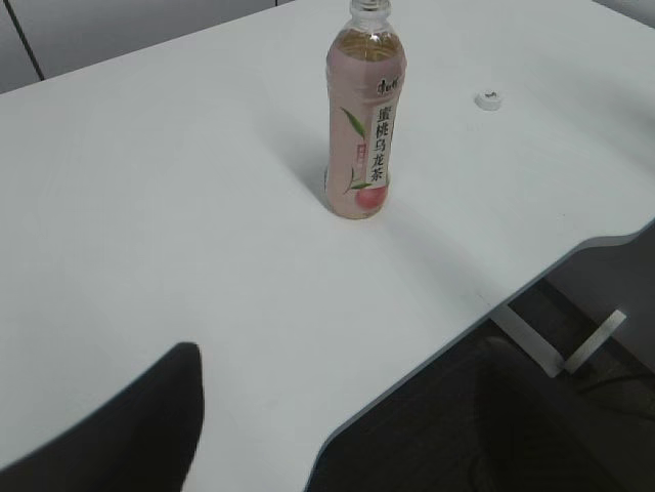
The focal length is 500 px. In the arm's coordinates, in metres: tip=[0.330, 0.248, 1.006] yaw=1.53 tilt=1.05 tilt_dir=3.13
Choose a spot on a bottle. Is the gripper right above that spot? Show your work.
Bottle: at (366, 62)
Spot straight below the gripper: below the picture
Offset right in the picture ≈ 0.019 m
Offset up in the picture ≈ 0.281 m
Picture right, in the arm's axes = (cos(yaw), sin(yaw)) = (cos(1.53), sin(1.53)) = (0.041, 0.999)
Picture up, in the arm's axes = (-sin(yaw), cos(yaw)) = (-0.999, 0.041)
Move = offset right * picture right + offset up * picture up = 0.019 * (0.041, 0.999) + 0.281 * (-0.999, 0.041) = (-0.280, 0.031) m
New position = tip + move = (0.330, 0.248) + (-0.280, 0.031) = (0.050, 0.279) m
Length of the move = sqrt((-0.280)^2 + 0.031^2) = 0.282 m
Lined up (within 0.02 m)? 0.282 >= 0.02, so no
